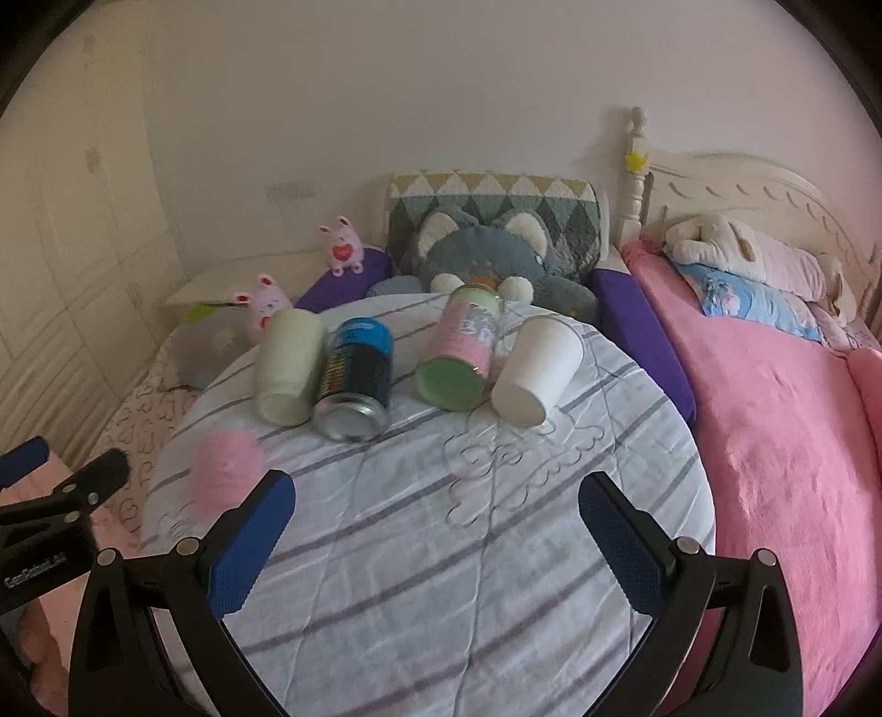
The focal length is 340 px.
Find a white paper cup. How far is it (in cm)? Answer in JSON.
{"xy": [546, 357], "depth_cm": 28.7}
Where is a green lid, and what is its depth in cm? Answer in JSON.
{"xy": [451, 384], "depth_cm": 30.3}
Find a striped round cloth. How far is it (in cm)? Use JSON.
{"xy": [436, 573], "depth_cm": 20.7}
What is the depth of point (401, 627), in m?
0.178
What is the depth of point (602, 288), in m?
0.792
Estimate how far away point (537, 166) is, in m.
0.956
